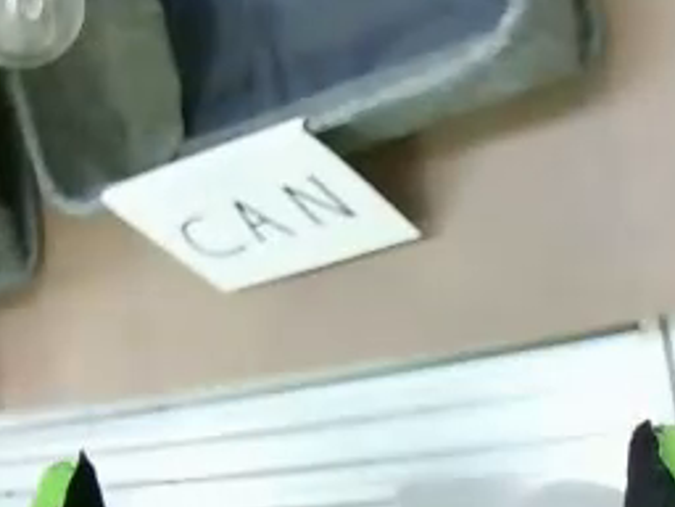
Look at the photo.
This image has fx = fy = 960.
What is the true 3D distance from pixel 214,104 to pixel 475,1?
169 mm
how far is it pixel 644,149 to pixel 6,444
625 mm
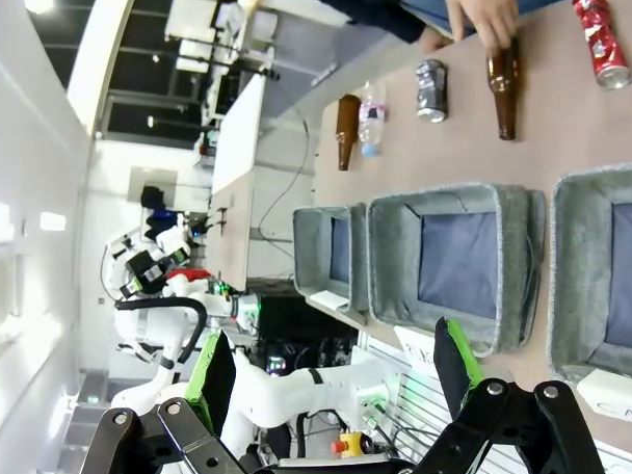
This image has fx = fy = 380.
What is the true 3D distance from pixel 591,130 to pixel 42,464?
4104 mm
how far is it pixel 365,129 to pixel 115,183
4875 mm
